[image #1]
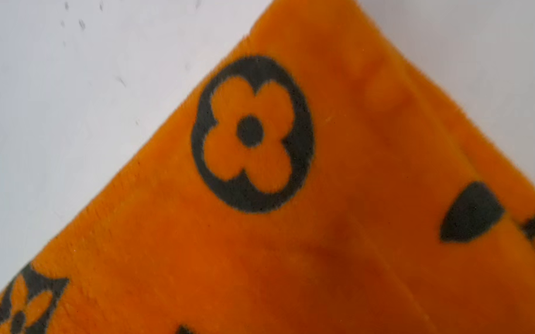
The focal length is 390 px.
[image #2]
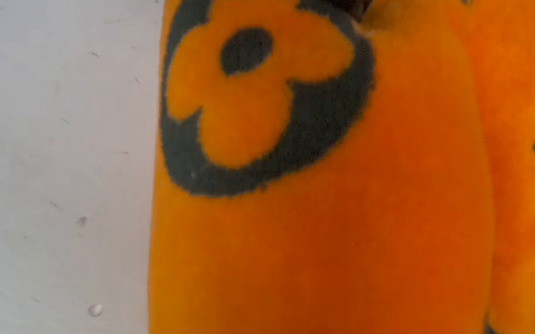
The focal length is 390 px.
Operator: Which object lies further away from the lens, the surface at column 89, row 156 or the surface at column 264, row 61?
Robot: My answer is the surface at column 89, row 156.
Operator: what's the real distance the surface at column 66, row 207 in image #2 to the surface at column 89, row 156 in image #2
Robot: 1.6 centimeters
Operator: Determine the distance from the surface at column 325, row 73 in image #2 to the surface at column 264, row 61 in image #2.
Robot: The distance is about 1.3 centimeters.
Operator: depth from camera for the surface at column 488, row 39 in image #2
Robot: 12.9 centimeters.
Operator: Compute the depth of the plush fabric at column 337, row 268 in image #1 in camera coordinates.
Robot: It's about 13.8 centimeters away.
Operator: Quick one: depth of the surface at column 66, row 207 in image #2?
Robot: About 11.7 centimeters.
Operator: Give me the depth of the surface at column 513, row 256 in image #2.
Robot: That's 12.0 centimeters.
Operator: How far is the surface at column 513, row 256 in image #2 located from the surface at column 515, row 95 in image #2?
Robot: Estimated: 4.9 centimeters.
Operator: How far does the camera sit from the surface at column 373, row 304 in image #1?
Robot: Maybe 13.1 centimeters.
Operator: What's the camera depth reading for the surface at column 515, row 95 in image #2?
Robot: Approximately 12.9 centimeters.
